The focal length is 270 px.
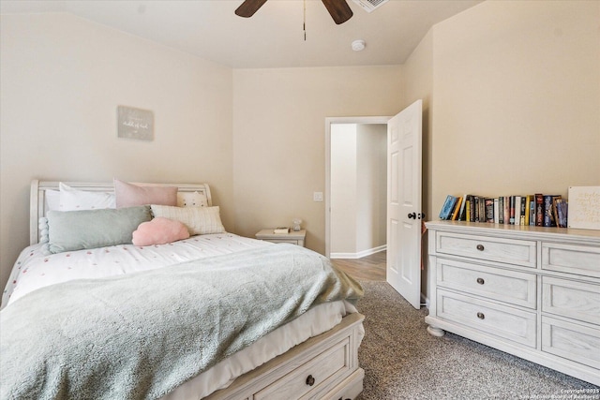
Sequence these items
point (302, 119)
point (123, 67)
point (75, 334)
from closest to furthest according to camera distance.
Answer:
point (75, 334) < point (123, 67) < point (302, 119)

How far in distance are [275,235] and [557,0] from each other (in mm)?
3028

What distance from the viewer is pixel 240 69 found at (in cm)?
347

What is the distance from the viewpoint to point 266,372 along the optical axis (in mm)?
1074

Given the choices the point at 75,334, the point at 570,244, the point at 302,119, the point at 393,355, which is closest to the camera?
the point at 75,334

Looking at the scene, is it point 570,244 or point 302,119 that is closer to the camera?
point 570,244

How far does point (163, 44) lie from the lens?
2883 mm

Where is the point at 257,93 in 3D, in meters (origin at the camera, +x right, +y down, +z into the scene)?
(-0.56, -1.40, 3.48)

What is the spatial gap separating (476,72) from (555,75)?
0.55m

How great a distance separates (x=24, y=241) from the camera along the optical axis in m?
2.21

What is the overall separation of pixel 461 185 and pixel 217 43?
2.87 m

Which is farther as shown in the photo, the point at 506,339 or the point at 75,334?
the point at 506,339

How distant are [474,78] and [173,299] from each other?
9.27 feet

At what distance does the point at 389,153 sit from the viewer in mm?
3320

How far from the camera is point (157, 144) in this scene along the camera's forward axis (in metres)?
2.88

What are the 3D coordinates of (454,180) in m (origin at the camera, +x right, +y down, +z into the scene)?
(1.44, -0.18, 2.49)

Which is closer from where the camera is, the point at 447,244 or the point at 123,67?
the point at 447,244

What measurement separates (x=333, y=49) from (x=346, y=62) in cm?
36

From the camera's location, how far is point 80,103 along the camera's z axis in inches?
94.8

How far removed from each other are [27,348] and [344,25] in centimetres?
298

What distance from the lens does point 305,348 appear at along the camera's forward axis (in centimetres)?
122

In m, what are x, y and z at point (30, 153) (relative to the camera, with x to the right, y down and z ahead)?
(-2.25, -0.39, 2.21)

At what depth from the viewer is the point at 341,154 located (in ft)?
15.9
